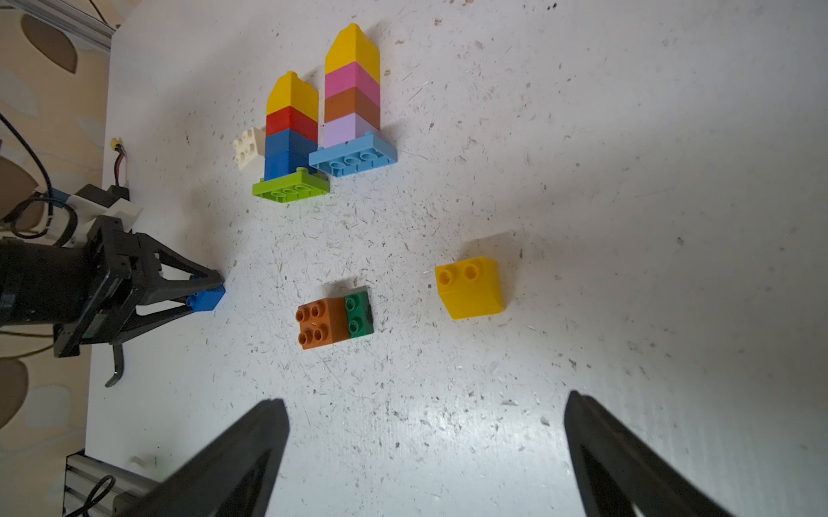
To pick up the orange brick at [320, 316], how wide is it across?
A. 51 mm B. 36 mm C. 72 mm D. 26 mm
B. 36 mm
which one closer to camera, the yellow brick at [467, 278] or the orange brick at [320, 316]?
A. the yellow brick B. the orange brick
A. the yellow brick
